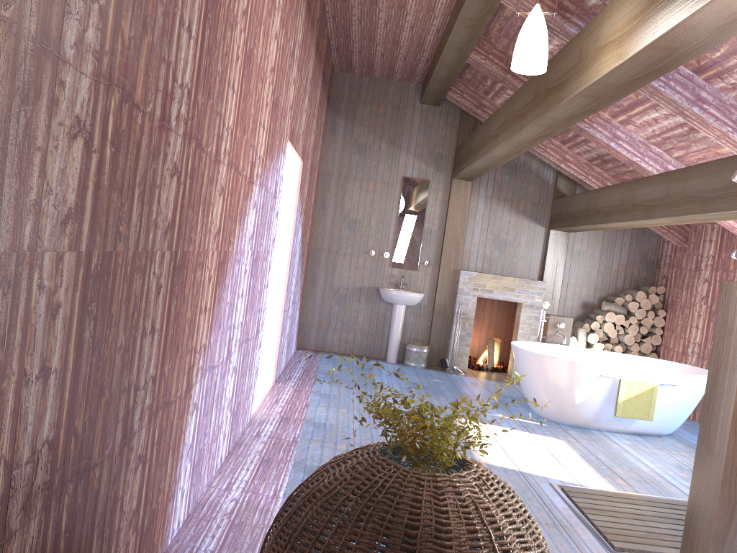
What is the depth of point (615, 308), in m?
8.071
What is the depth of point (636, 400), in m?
5.761
